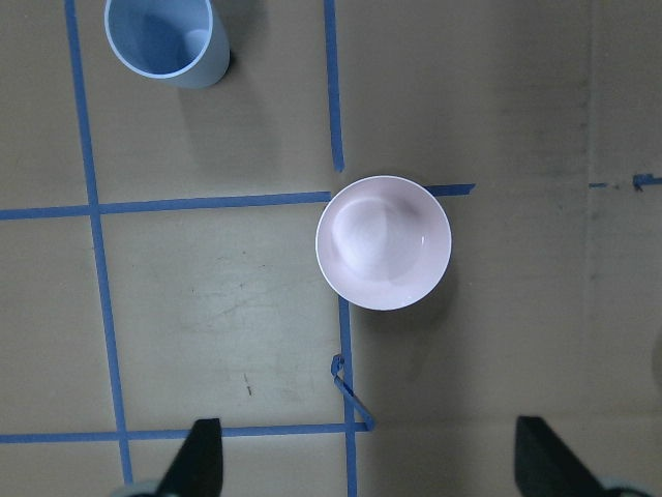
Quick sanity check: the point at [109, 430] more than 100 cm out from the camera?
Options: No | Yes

No

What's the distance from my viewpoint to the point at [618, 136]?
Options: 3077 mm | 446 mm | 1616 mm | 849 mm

446 mm

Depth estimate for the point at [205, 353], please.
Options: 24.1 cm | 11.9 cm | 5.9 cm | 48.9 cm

48.9 cm

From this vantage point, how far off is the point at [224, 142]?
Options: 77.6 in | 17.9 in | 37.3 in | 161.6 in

17.9 in

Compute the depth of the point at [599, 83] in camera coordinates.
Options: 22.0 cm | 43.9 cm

43.9 cm

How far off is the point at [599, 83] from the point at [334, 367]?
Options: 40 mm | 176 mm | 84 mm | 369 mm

369 mm

